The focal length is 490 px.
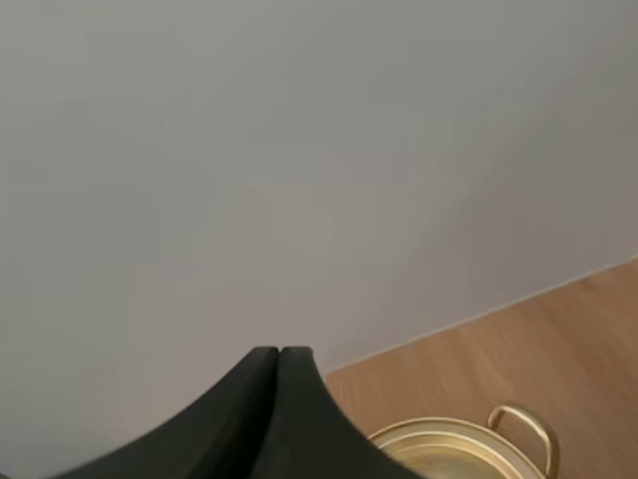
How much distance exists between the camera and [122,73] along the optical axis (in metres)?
0.314

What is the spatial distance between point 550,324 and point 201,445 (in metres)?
0.458

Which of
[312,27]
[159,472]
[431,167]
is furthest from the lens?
[431,167]

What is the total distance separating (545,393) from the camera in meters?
0.411

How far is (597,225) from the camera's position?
446 mm

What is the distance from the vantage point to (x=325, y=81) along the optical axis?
0.334m

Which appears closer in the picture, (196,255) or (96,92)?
(96,92)

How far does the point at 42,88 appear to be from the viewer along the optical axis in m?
0.314

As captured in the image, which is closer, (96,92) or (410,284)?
(96,92)

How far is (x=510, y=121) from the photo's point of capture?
1.212 ft

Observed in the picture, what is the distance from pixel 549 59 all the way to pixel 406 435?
11.46 inches

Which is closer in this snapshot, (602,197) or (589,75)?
(589,75)

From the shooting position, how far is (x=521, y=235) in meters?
0.442

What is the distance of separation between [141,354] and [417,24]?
37.6 centimetres

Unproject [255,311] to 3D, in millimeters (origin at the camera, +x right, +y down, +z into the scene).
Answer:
(-58, 67, 456)

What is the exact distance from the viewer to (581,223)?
17.42 inches

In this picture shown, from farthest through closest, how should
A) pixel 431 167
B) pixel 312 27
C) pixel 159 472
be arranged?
1. pixel 431 167
2. pixel 312 27
3. pixel 159 472

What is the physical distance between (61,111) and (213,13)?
0.393ft

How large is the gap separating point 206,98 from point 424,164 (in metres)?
0.170

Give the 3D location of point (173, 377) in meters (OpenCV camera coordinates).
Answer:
(-0.146, 0.139, 0.497)

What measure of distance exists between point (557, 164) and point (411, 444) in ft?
0.831

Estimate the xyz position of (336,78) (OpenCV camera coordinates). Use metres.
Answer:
(0.012, -0.109, 0.334)

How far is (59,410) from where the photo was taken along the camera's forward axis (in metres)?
0.506
